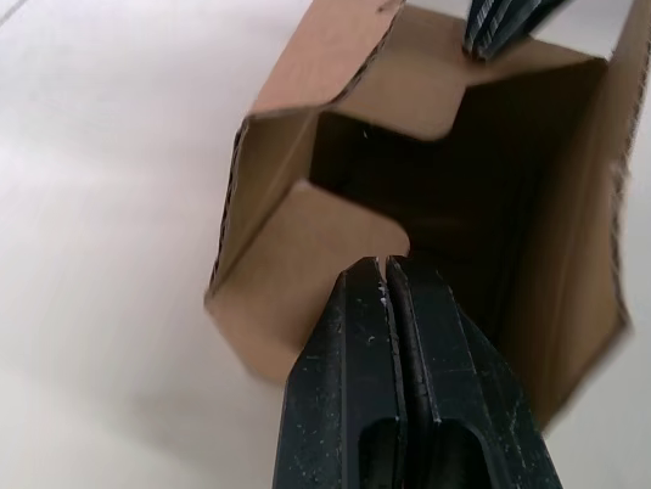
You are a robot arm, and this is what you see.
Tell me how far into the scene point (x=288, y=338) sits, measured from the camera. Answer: Roughly 0.095 m.
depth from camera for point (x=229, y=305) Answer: Maybe 0.099 m.
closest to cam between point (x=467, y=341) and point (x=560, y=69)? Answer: Should be point (x=467, y=341).
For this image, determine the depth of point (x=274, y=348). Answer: The depth is 0.098 m.
